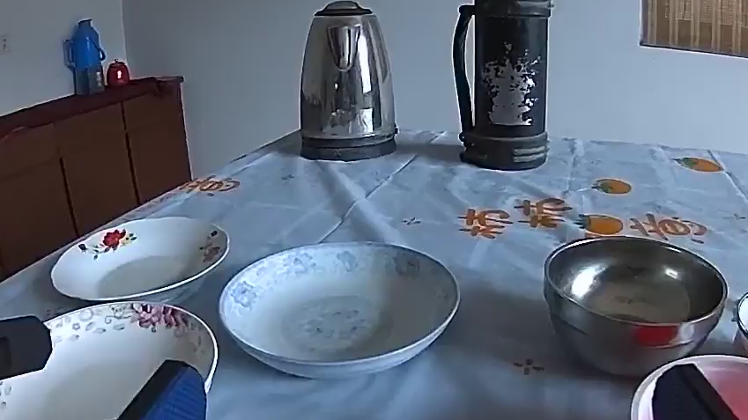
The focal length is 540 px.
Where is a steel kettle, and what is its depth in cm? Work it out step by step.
Pixel: (348, 84)
Edges: (300, 80), (391, 80)
Size in pixels = 391 - 300 = 91 px
True size ≈ 14.7 cm
Depth = focal length * true size / size in pixels = 540 * 14.7 / 91 = 87.2 cm
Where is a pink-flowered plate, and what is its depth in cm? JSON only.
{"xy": [106, 379], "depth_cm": 31.8}
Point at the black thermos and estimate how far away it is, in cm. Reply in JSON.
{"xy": [507, 57], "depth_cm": 73.0}
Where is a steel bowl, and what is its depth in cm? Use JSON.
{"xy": [634, 300], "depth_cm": 37.3}
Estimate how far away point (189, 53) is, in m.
2.453
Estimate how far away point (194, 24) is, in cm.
238.7
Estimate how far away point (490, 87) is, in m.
0.755
